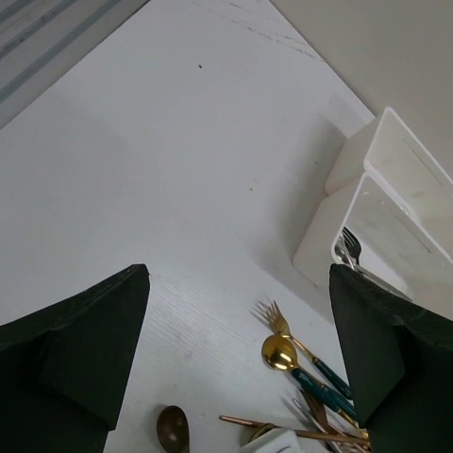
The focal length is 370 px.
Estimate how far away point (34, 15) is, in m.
0.413
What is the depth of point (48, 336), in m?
0.077
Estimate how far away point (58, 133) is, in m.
0.379
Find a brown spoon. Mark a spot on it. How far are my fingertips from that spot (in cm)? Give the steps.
Where the fingertips would meet: at (236, 272), depth ≈ 14.9 cm
Brown spoon: at (171, 425), depth ≈ 35.8 cm
Forward = object depth − fingertip depth = 35.8 − 14.9 = 20.9 cm
Right of the fingertips ≈ -7.2 cm
Down from the fingertips ≈ 17.3 cm
Straight-line distance = √(forward² + right² + down²) = √(20.9² + (-7.2)² + 17.3²) = 28.1 cm
